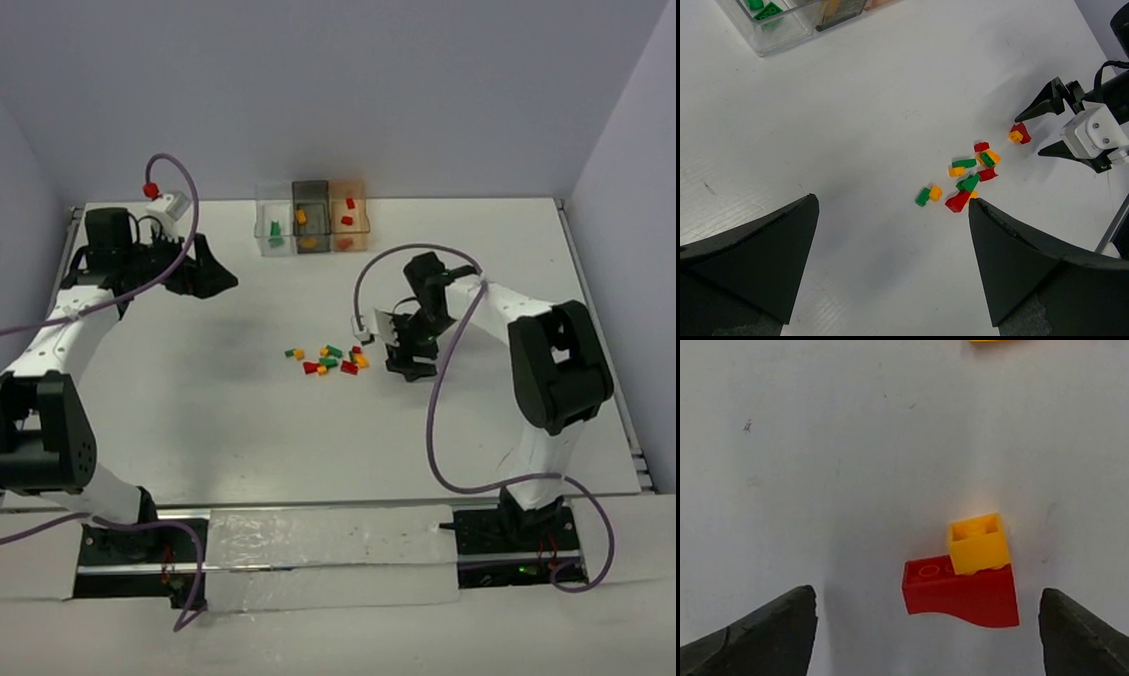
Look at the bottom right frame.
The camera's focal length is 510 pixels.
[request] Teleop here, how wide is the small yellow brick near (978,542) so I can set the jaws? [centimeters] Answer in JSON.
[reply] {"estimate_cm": 1.6}
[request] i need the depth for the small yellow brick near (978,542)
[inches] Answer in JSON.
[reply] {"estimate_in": 5.5}
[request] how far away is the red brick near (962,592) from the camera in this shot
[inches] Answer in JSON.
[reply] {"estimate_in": 5.7}
